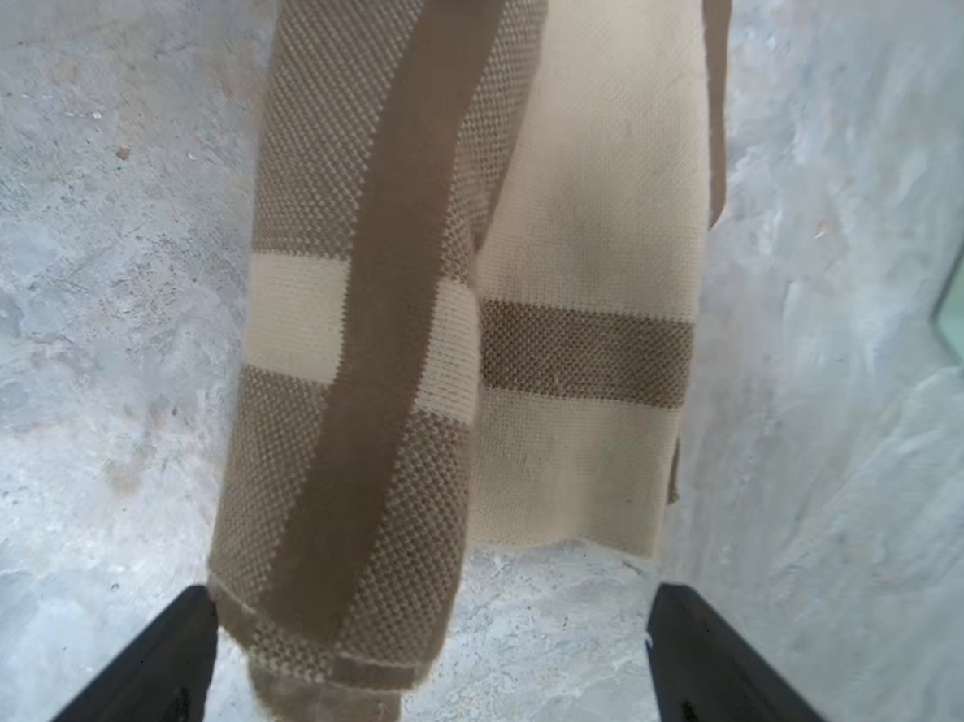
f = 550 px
how far the scarf at (x=588, y=161) from gripper fingers
(Unit: m)
0.168
